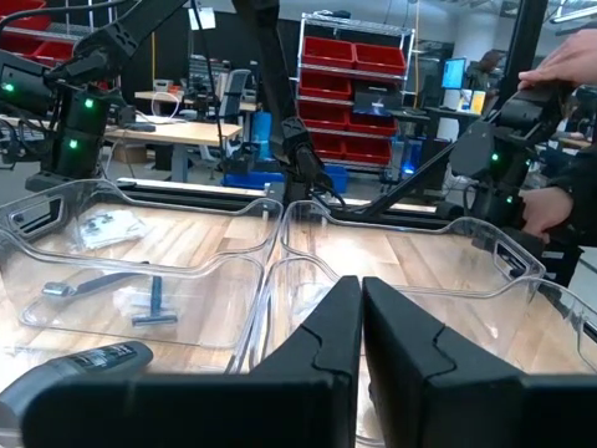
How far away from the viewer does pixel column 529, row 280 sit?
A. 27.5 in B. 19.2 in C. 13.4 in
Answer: C
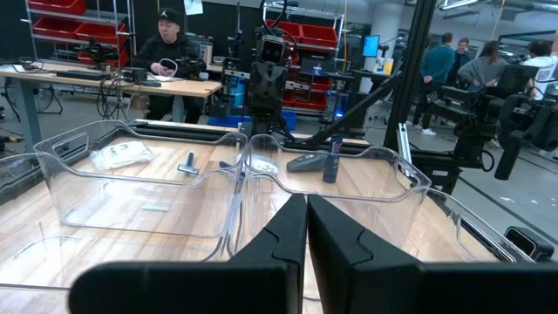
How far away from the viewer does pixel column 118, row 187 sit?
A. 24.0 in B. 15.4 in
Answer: B
